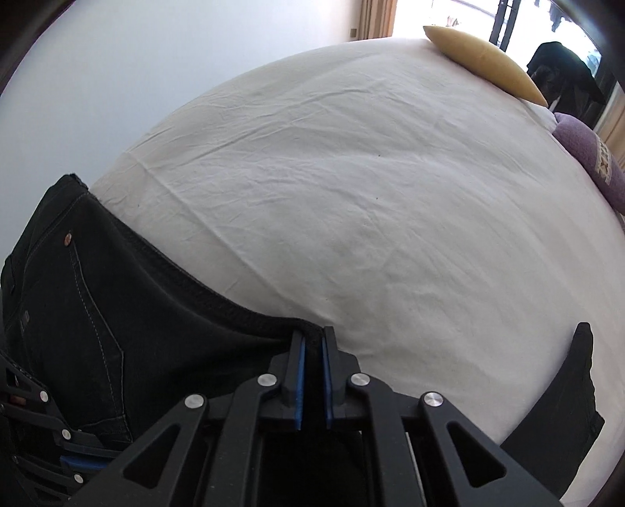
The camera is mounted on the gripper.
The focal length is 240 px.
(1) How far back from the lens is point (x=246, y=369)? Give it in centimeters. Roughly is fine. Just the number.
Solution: 11
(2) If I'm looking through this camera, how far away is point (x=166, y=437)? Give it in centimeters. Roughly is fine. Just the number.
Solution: 5
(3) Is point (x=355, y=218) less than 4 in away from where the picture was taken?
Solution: no
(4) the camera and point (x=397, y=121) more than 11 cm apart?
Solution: yes
